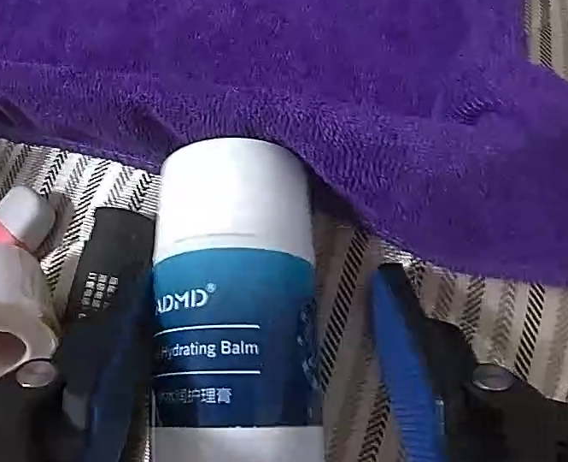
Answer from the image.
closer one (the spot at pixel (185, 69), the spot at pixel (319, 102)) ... spot at pixel (319, 102)
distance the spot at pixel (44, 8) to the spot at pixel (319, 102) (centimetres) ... 14
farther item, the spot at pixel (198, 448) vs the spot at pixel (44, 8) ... spot at pixel (44, 8)
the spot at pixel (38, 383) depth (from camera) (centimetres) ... 8
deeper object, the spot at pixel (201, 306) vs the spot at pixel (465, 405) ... spot at pixel (201, 306)
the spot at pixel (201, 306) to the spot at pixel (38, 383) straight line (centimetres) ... 3
